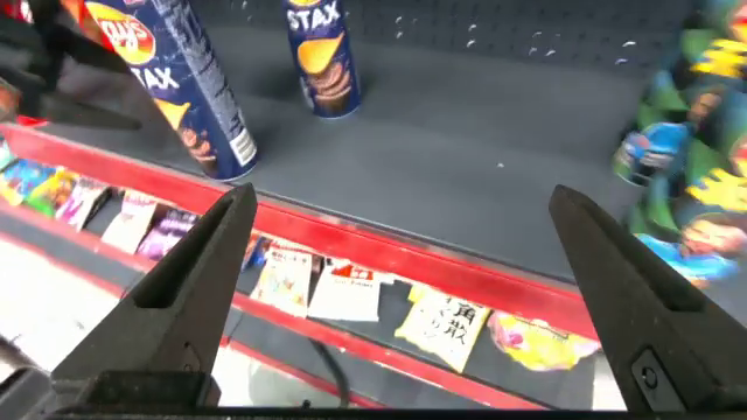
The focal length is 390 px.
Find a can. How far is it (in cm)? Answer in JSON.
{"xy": [152, 28], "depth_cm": 28.1}
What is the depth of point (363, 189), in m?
0.387
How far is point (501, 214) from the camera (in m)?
0.351
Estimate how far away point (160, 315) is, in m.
0.076
